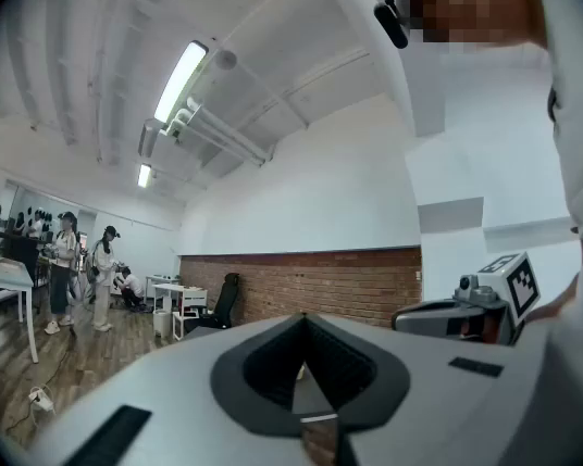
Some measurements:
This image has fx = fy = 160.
- distance from camera to the surface at 158,194: 3.97 m.
- lens-to-surface at 432,198 distance: 0.75 m.
- distance from camera to the surface at 374,304: 1.14 m.
